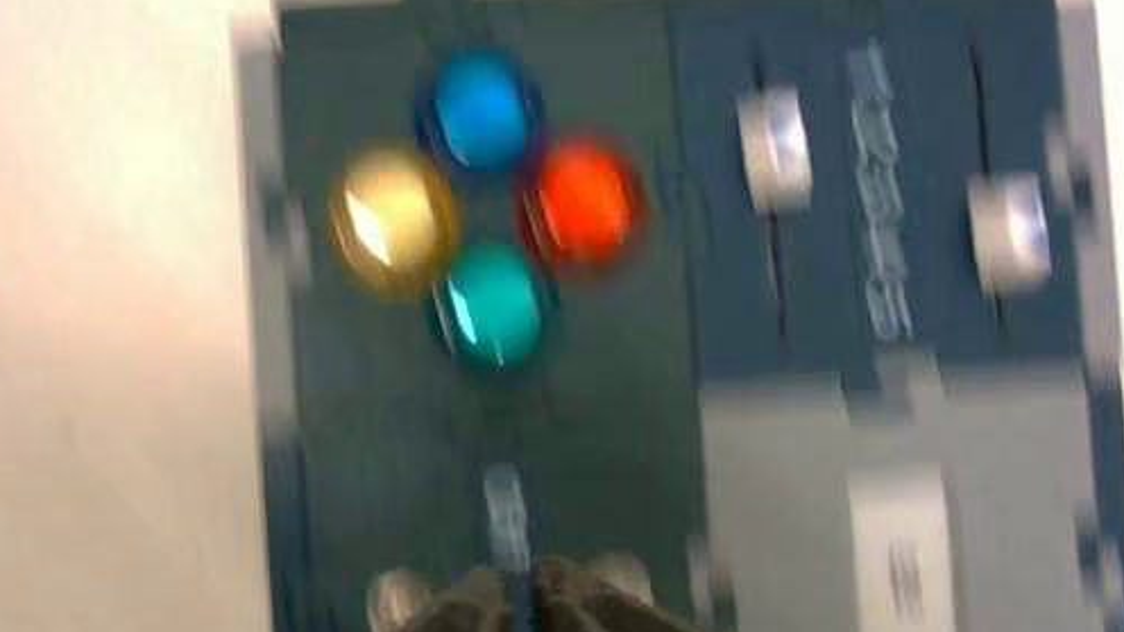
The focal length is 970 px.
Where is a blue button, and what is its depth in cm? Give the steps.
Position in the image: (486, 107)
Edges: (461, 167), (505, 57)
Apparent span = sqrt((505 - 461)**2 + (167 - 57)**2) = 118 px
Real span ~ 3.0 cm
Depth = focal length * real span / apparent span = 970 * 3.0 / 118 = 24.7 cm
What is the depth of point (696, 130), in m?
0.24
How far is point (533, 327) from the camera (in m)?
0.24
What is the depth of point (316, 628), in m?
0.24
